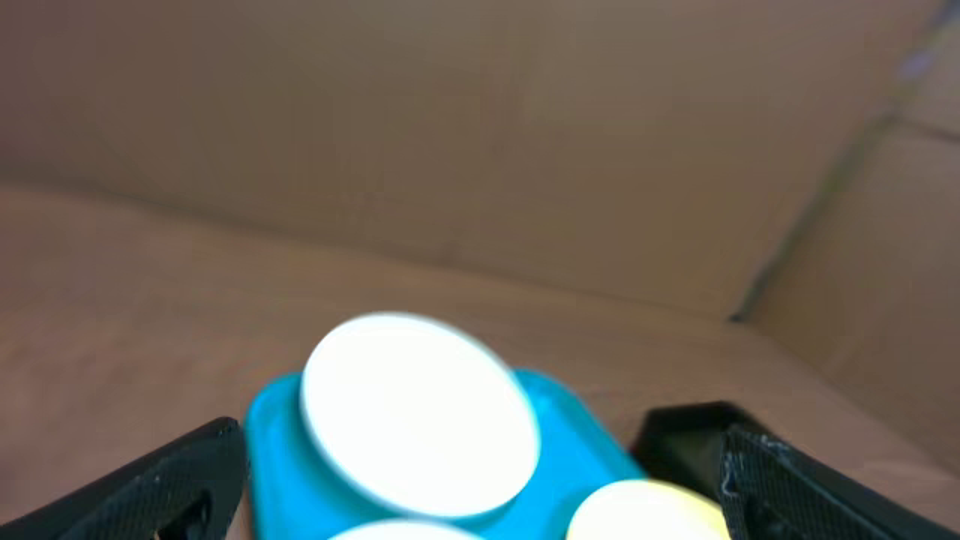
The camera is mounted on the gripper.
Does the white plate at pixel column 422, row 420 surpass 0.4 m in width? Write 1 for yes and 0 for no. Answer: 0
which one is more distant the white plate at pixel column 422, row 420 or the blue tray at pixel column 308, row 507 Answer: white plate
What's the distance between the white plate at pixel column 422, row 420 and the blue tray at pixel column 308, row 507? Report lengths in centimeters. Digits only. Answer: 10.9
